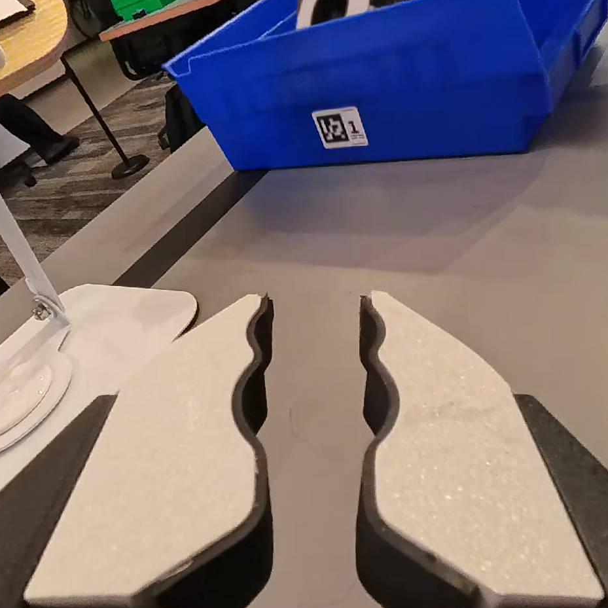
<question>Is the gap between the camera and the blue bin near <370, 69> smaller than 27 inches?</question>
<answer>yep</answer>
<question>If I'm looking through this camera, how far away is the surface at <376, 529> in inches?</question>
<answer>Close to 2.7 inches.</answer>
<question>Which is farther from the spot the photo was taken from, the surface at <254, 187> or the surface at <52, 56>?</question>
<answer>It would be the surface at <254, 187>.</answer>
